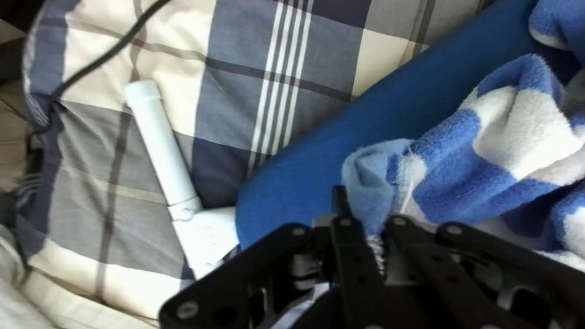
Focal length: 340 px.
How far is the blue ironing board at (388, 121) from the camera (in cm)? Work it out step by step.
Real span ≈ 35.4 cm
Edges: (236, 208), (533, 40)
Apparent span = √((533 - 236)² + (208 - 40)²) = 341 px
Depth = focal length · real span / apparent span = 340 · 35.4 / 341 = 35.3 cm
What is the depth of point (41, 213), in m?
0.362
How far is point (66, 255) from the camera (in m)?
0.344
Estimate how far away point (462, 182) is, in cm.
20.3
